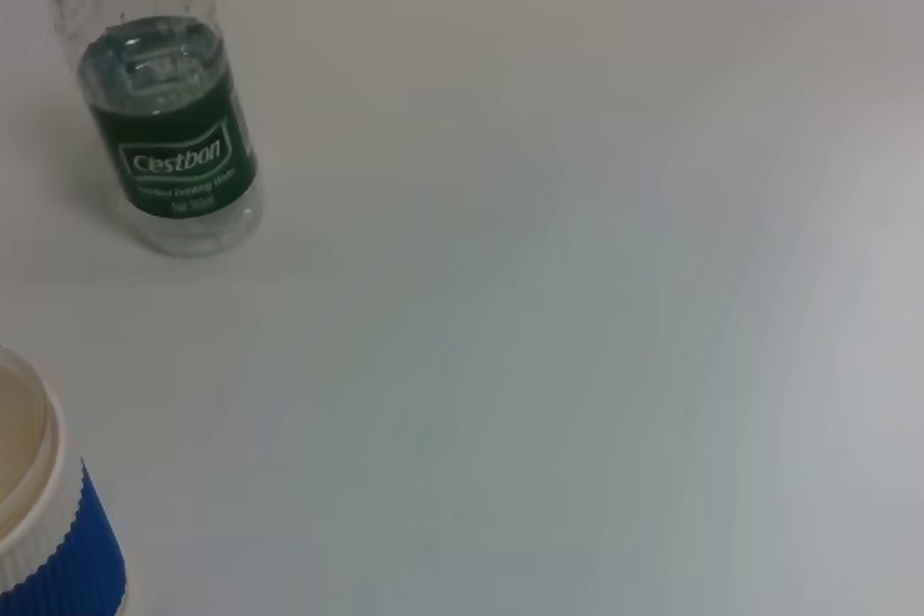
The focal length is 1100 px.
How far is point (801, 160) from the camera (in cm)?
51.7
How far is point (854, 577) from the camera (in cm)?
38.0
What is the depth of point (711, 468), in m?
0.405
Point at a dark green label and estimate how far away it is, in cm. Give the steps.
Location: (182, 156)
Edges: (118, 170), (245, 133)
Apparent size = √((245 − 118)² + (170 − 133)²) = 132 px
Actual size ≈ 5.0 cm
Distance from the camera = focal length × actual size ÷ apparent size = 1100 × 5.0 ÷ 132 = 41.7 cm
